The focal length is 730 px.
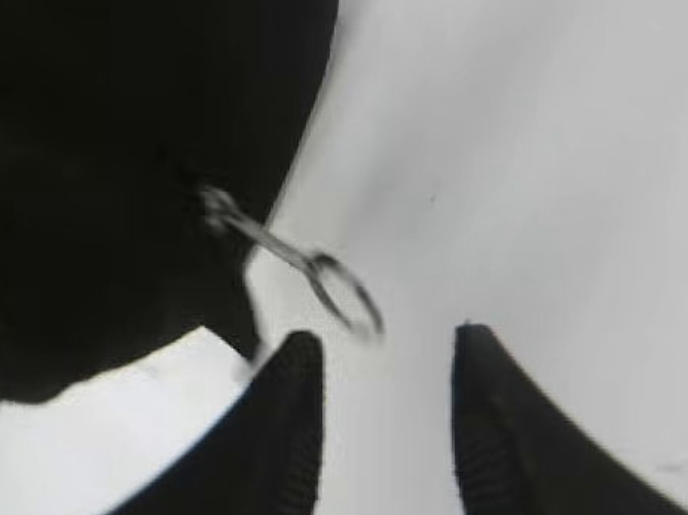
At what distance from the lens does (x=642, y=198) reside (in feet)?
1.038

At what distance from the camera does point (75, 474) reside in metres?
0.317

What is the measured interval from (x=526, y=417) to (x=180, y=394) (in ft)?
0.812

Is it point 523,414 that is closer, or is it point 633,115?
point 523,414

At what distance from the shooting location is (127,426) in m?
0.316

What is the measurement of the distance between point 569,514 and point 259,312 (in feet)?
0.824

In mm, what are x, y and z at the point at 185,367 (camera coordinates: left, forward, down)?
(66, 315, 46)

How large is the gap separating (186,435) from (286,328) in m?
0.061

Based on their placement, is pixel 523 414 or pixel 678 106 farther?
pixel 678 106

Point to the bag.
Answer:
[98, 100]

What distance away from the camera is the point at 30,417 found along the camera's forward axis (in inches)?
12.37

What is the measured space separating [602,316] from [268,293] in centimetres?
14.8

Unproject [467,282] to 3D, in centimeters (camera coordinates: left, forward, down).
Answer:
(-5.4, 31.6, 1.1)

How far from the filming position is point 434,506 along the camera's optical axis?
1.059 feet

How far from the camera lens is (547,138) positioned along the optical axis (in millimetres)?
313

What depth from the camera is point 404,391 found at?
0.319 m

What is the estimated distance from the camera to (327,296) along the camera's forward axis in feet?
1.033

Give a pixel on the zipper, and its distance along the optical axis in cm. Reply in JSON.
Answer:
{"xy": [291, 260], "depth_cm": 30.8}
